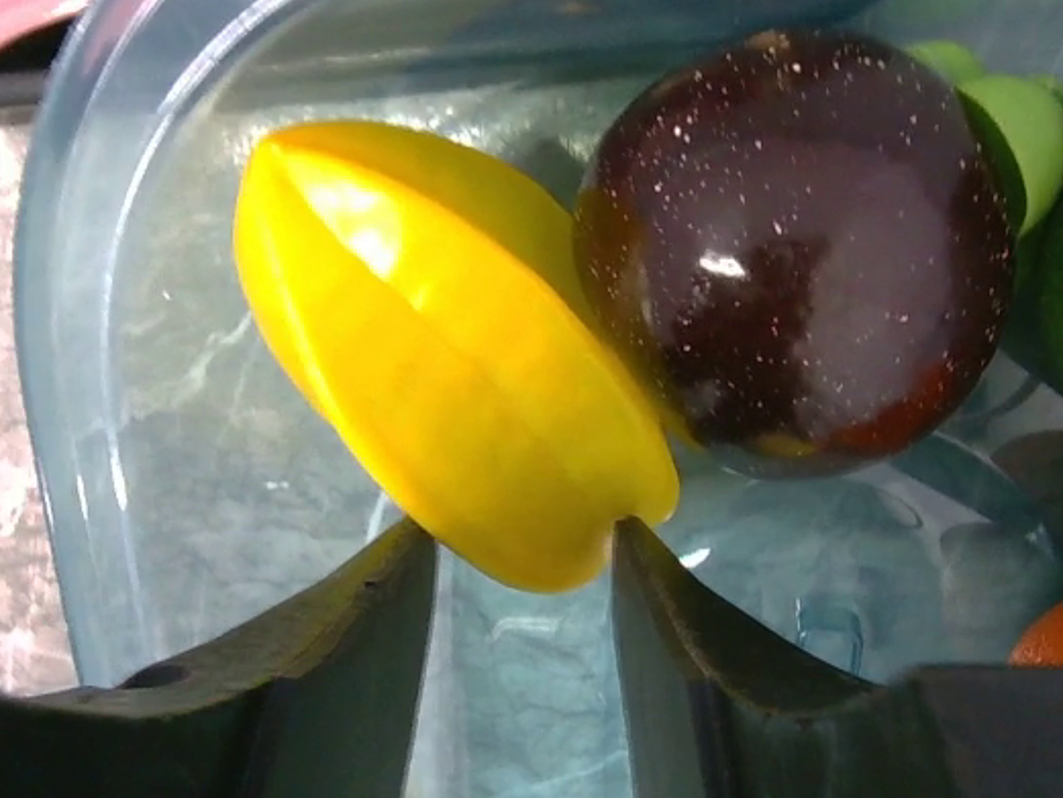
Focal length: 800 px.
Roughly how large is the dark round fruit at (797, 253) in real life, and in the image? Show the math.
Physical size ≈ 5.7 cm
Edges: (708, 60), (889, 453)
Size in pixels = √((889 − 708)² + (453 − 60)²) = 433 px
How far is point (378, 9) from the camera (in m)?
0.161
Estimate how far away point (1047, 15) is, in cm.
13.3
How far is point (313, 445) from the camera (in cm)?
20.3
